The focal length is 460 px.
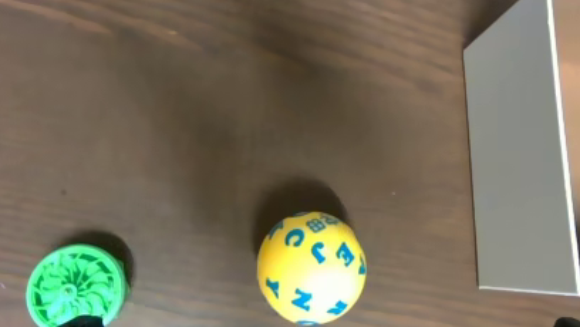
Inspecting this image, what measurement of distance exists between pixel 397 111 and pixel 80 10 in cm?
23.4

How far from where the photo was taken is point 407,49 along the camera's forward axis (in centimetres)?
35.7

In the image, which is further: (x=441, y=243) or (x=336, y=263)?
(x=441, y=243)

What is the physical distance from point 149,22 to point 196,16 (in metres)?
0.033

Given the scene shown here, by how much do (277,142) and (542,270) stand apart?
186 mm

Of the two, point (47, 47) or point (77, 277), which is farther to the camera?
point (47, 47)

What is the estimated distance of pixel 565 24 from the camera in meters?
0.307

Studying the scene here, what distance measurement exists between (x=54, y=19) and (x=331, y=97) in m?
0.197

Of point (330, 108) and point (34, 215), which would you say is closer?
point (34, 215)

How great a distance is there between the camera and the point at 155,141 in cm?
31.5

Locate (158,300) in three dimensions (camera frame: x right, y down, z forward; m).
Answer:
(-0.083, 0.087, 0.294)

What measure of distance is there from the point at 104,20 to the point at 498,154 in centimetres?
28.5

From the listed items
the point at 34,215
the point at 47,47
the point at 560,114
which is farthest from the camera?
the point at 47,47

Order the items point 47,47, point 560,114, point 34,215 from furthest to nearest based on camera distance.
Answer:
1. point 47,47
2. point 34,215
3. point 560,114

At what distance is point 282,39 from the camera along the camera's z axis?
0.344 m

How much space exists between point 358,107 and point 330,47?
0.165ft

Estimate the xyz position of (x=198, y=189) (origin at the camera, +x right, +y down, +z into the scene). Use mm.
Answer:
(-61, 18, 312)

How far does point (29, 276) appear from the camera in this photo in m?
0.287

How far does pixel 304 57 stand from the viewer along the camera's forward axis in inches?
13.53

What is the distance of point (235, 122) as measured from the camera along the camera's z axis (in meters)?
0.326

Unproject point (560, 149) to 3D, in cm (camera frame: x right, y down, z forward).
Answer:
(14.9, -0.8, 24.5)

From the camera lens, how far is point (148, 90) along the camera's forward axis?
1.058ft

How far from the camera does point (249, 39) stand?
0.341 m
